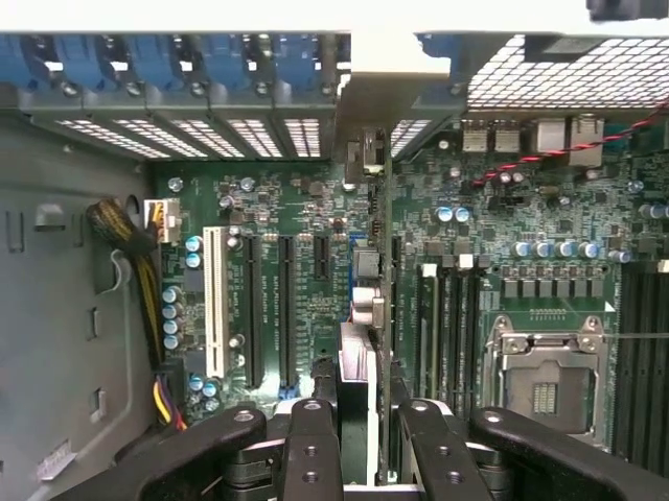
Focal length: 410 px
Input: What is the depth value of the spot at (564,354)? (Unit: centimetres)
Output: Approx. 24.4 centimetres
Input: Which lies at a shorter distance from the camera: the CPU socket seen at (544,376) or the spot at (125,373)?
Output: The spot at (125,373)
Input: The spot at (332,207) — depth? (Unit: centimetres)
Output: Approx. 24.0 centimetres
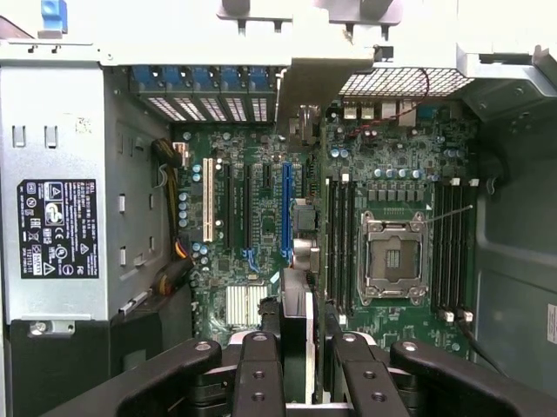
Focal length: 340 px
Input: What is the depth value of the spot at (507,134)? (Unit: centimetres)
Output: Approx. 32.1 centimetres
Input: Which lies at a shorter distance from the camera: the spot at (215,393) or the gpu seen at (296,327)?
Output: The spot at (215,393)
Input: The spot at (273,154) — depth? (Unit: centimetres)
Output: Approx. 36.3 centimetres
